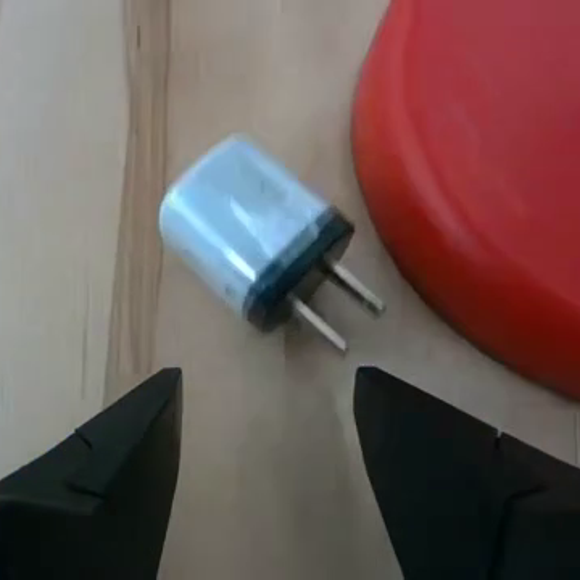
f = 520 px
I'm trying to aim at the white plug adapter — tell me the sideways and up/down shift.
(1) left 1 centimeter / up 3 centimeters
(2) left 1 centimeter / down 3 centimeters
(1) left 1 centimeter / up 3 centimeters
